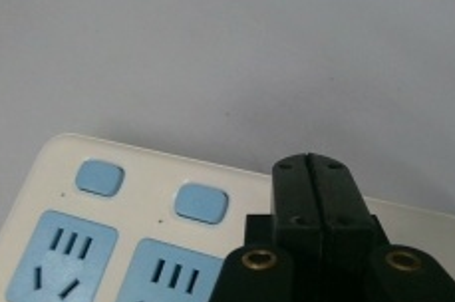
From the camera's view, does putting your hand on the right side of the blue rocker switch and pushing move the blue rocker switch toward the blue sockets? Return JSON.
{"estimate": "yes"}
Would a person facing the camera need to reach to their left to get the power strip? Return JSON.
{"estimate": "no"}
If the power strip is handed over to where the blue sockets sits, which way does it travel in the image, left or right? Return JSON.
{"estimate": "left"}
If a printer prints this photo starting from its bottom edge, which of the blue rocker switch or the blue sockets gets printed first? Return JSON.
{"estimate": "the blue sockets"}
